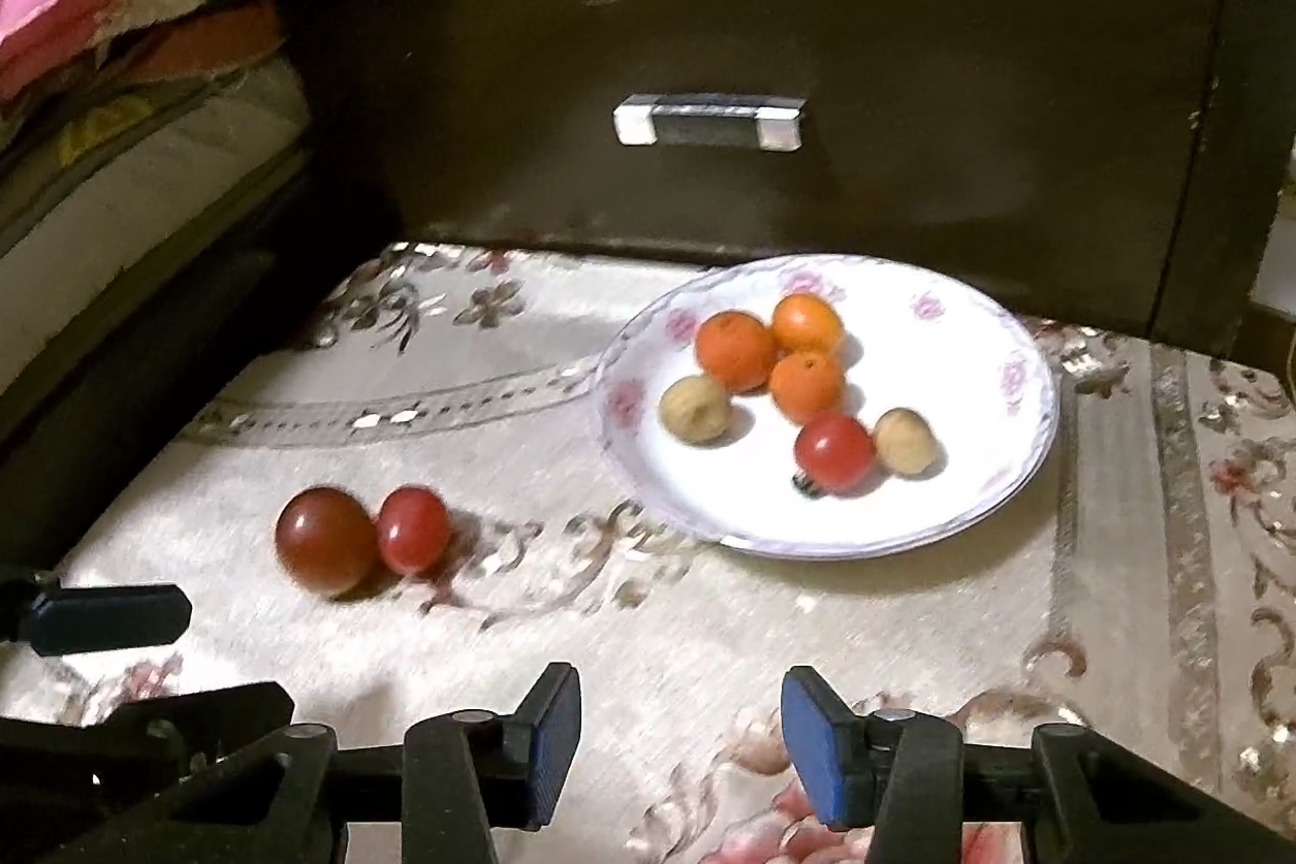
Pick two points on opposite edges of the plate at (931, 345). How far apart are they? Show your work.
Actual size ≈ 17.5 cm
Opposite edges: (596, 407), (1056, 407)
Size in pixels = 1056 − 596 = 460 px
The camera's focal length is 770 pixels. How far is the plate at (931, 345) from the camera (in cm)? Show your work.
Distance = focal length × actual size / size in pixels = 770 × 17.5 / 460 = 29.3 cm
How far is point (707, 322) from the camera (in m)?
0.32
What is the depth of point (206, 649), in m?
0.26
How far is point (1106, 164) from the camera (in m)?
0.28
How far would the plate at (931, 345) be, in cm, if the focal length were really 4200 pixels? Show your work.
Distance = focal length × actual size / size in pixels = 4200 × 17.5 / 460 = 159.8 cm
